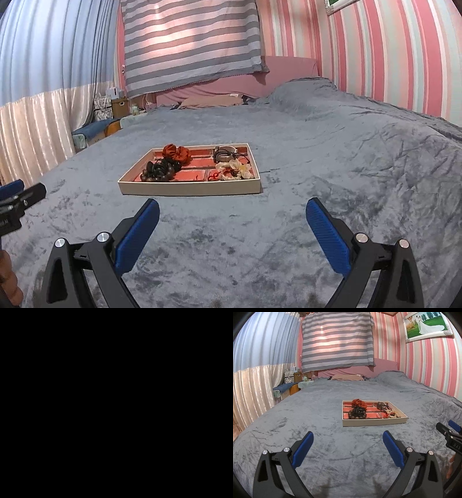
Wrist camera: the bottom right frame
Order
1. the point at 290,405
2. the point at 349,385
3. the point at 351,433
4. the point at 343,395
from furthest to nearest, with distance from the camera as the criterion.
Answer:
the point at 349,385 > the point at 343,395 > the point at 290,405 > the point at 351,433

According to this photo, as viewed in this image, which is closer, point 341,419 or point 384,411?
point 341,419

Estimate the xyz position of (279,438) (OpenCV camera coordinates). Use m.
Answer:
(-0.275, 0.132, 0.259)

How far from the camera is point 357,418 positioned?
1.332ft

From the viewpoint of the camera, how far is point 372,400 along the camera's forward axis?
2.249 feet

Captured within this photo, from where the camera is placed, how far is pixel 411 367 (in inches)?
54.12

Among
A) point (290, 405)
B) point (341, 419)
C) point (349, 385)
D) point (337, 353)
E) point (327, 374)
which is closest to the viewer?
point (341, 419)

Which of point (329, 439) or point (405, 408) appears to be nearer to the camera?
point (329, 439)

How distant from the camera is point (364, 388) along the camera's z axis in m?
1.065

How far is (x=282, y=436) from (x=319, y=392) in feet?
2.155

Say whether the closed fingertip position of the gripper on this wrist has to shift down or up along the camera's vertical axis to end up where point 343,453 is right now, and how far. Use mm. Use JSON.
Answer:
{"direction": "down", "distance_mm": 113}

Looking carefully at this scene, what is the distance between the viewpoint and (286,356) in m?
1.526

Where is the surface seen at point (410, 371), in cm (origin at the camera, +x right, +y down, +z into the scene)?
(134.2, -74.4, 142.2)

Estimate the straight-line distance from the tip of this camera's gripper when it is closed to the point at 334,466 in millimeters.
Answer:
153

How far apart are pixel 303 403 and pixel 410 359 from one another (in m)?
2.088

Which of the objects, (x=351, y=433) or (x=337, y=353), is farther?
(x=337, y=353)

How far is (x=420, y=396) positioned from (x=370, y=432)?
69.4cm

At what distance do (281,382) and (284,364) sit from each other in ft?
1.458

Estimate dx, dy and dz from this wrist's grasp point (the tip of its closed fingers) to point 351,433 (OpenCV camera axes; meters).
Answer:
(0.013, 0.074, 0.199)

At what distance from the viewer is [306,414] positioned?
452 millimetres

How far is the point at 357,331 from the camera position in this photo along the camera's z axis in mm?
1518

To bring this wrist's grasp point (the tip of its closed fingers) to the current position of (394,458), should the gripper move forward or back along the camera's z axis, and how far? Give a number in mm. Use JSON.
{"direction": "back", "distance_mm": 60}

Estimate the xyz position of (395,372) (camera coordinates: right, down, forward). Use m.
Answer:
(1.081, -0.757, 1.675)

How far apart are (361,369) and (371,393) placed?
1258 millimetres

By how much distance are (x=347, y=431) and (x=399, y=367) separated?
2269 millimetres

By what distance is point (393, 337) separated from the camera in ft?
5.331

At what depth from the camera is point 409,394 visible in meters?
0.775
